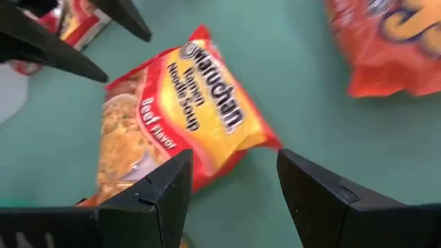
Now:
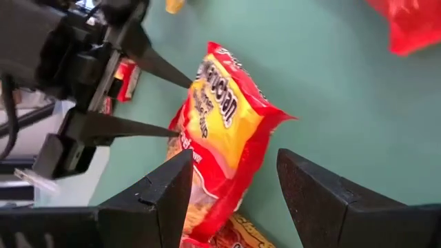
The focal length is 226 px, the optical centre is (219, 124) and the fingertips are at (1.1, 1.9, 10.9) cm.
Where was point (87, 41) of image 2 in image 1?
out of view
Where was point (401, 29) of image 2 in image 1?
[361, 77]
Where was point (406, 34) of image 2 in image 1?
[363, 81]
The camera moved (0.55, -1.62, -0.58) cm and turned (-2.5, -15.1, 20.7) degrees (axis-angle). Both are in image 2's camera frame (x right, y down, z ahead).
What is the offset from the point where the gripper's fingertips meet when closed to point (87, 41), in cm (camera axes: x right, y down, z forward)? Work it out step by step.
Same point in image 1: out of view, so can't triangulate
Depth by eye ≈ 18.7 cm
Right of the camera ≈ -11.1 cm
Down from the camera ≈ -7.0 cm
From the fingertips = (right, down, depth) − fingertips = (-11.1, -7.0, 18.7) − (1.1, 1.9, 10.9) = (-12.2, -8.9, 7.8) cm
Between the fingers? no
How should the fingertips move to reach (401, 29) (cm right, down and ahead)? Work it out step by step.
Same point in image 1: (361, 77)
Lens distortion: small
Without the rotation = (361, 77) rotated by (2.5, 15.1, -20.7) degrees = (428, -17)
Shift in y = -17 − 29 = -46 px
Pixels from centre = -17 − 124 = -141 px
Depth = (focal length × move down − pixels from centre × move ahead) ÷ shift = (226 × (-1.62) − (-141) × (-0.58)) ÷ (-46) = (-366.12 − 81.78) ÷ (-46) = -447.9 ÷ (-46) = 9.7 cm
Right of the camera = (x − centre x) × depth ÷ focal length = (401 − 219) × 9.7 ÷ 226 = 7.8 cm
Down from the camera = (y − centre y) × depth ÷ focal length = (29 − 124) × 9.7 ÷ 226 = -4.1 cm
From the fingertips = (right, down, depth) − fingertips = (7.8, -4.1, 9.7) − (1.1, 1.9, 10.9) = (6.7, -6.0, -1.2) cm
Between the fingers? no
